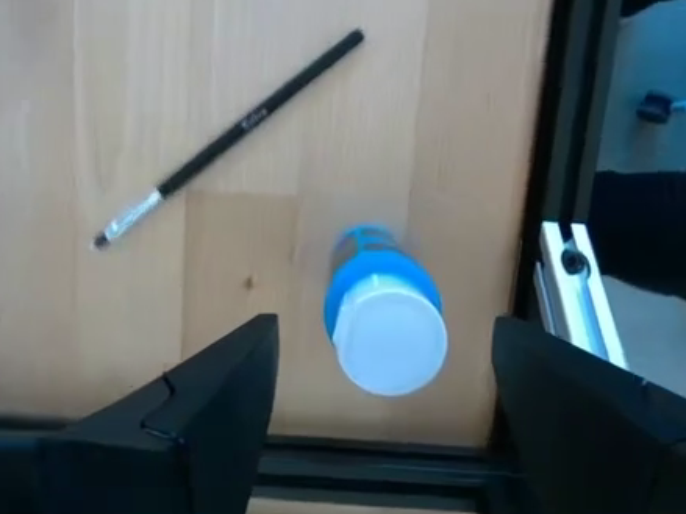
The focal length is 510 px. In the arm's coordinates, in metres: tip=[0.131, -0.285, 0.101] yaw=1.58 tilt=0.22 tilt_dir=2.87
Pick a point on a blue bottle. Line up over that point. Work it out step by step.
Blue bottle: at (383, 310)
Where the gripper would land: (378, 324)
Offset right in the image ≈ 0.001 m
Offset up in the image ≈ 0.003 m
Image right, in the arm's axes = (cos(yaw), sin(yaw)) = (cos(1.58), sin(1.58)) = (-0.009, 1.000)
Image up, in the arm's axes = (-sin(yaw), cos(yaw)) = (-1.000, -0.009)
Move = offset right * image right + offset up * image up = 0.001 * (-0.009, 1.000) + 0.003 * (-1.000, -0.009) = (-0.003, 0.001) m
New position = tip + move = (0.131, -0.285) + (-0.003, 0.001) = (0.128, -0.284) m
Length of the move = sqrt((-0.003)^2 + 0.001^2) = 0.003 m
Lined up to begin with (within 0.02 m)? 0.003 < 0.02, so yes
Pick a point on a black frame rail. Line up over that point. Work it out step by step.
Black frame rail: at (555, 149)
Where the gripper would land: (378, 324)
Offset right in the image ≈ 0.087 m
Offset up in the image ≈ 0.046 m
Image right, in the arm's axes = (cos(yaw), sin(yaw)) = (cos(1.58), sin(1.58)) = (-0.009, 1.000)
Image up, in the arm's axes = (-sin(yaw), cos(yaw)) = (-1.000, -0.009)
Move = offset right * image right + offset up * image up = 0.087 * (-0.009, 1.000) + 0.046 * (-1.000, -0.009) = (-0.047, 0.087) m
New position = tip + move = (0.131, -0.285) + (-0.047, 0.087) = (0.084, -0.198) m
Length of the move = sqrt((-0.047)^2 + 0.087^2) = 0.099 m
Lined up to begin with (within 0.02 m)? 0.099 >= 0.02, so no
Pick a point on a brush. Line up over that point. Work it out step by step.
Brush: at (230, 135)
Where the gripper would land: (378, 324)
Offset right in the image ≈ -0.048 m
Offset up in the image ≈ 0.051 m
Image right, in the arm's axes = (cos(yaw), sin(yaw)) = (cos(1.58), sin(1.58)) = (-0.009, 1.000)
Image up, in the arm's axes = (-sin(yaw), cos(yaw)) = (-1.000, -0.009)
Move = offset right * image right + offset up * image up = -0.048 * (-0.009, 1.000) + 0.051 * (-1.000, -0.009) = (-0.051, -0.048) m
New position = tip + move = (0.131, -0.285) + (-0.051, -0.048) = (0.080, -0.333) m
Length of the move = sqrt((-0.051)^2 + (-0.048)^2) = 0.070 m
Lined up to begin with (within 0.02 m)? 0.070 >= 0.02, so no
